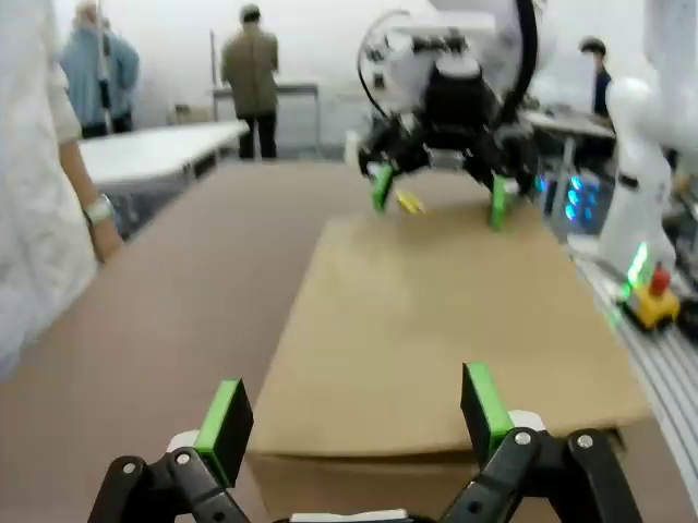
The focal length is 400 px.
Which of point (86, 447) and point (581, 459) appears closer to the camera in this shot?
point (581, 459)

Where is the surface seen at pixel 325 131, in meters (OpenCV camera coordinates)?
(-0.228, -1.324, 3.694)

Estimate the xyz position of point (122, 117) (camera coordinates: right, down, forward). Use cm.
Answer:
(-146.7, -97.5, 214.8)

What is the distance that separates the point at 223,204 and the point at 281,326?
34.3cm

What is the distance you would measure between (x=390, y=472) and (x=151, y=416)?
0.667ft

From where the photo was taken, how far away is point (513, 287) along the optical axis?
23.3 centimetres

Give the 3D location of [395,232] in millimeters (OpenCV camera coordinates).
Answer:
(38, -29, 324)

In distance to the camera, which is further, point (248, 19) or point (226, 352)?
point (248, 19)

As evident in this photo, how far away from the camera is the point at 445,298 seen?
237 millimetres

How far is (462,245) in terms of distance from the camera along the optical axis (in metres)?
0.287

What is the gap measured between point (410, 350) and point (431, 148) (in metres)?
0.216

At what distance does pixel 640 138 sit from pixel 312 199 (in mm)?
600

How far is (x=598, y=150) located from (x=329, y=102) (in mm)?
2407

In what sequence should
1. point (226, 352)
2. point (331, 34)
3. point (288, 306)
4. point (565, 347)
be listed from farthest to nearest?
point (331, 34)
point (288, 306)
point (226, 352)
point (565, 347)

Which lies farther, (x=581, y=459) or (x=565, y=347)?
(x=565, y=347)

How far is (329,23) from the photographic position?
329.6 centimetres

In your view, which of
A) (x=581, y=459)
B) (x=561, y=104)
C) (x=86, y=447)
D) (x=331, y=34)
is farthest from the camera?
(x=331, y=34)

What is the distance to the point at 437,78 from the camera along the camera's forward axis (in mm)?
327

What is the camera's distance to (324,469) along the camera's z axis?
155mm

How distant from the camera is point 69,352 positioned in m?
0.314

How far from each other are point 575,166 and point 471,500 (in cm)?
276.7

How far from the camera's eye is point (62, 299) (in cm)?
38.5

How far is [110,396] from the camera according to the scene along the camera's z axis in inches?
10.82
